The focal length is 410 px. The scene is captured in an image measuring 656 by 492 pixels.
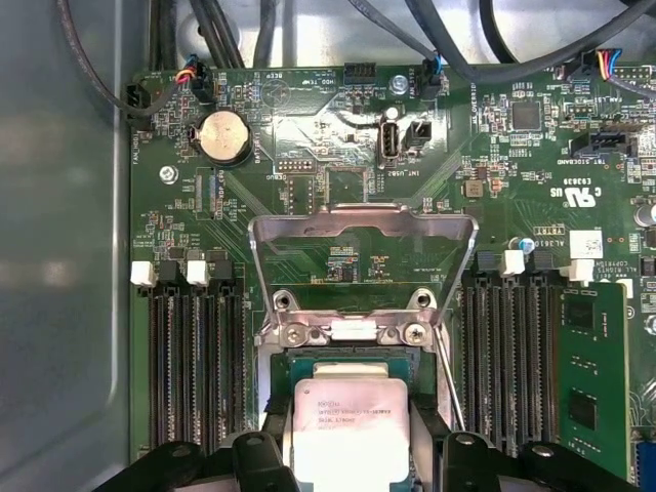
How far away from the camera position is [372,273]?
163 mm

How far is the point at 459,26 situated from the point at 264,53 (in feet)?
0.288

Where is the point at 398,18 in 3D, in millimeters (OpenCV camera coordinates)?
(33, -104, 181)

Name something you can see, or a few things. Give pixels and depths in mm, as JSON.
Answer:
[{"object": "cpu cover", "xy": [364, 214], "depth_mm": 164}]

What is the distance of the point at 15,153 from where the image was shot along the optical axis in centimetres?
10.9

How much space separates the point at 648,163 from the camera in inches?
6.42

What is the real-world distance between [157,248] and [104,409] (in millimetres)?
63

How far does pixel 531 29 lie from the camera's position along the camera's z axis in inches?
7.07

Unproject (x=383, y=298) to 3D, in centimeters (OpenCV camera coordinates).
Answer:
(2.3, 1.9, 16.2)

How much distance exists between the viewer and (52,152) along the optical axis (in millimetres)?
124

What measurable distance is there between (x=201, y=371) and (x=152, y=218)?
0.065 meters

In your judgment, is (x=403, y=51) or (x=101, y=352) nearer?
(x=101, y=352)

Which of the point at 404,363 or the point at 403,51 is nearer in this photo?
the point at 404,363

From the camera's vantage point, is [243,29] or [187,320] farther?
[243,29]

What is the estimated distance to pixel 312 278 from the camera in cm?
16.3

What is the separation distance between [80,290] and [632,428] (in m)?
0.214

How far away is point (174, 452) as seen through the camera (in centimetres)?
10.5

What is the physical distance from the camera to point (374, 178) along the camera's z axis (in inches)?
6.48
